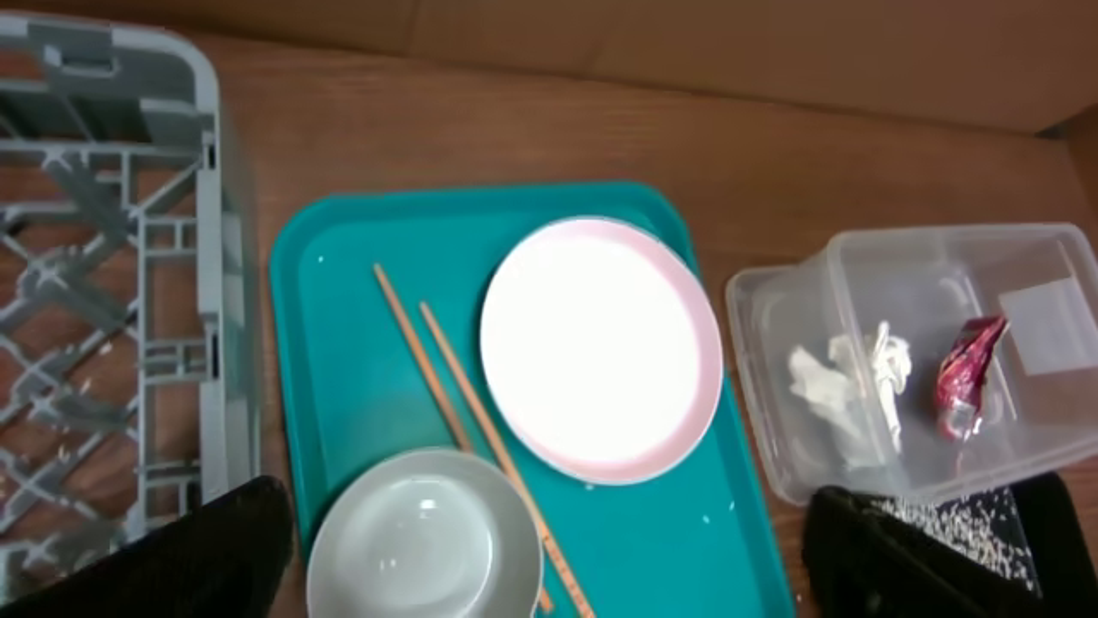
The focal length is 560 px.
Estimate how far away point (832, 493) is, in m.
0.089
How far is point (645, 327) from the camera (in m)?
0.420
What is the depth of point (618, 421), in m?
0.391
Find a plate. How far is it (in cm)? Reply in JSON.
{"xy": [601, 333], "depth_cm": 40.5}
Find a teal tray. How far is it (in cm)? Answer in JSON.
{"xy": [664, 539], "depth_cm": 38.4}
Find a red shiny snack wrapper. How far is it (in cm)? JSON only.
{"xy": [958, 388], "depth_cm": 49.7}
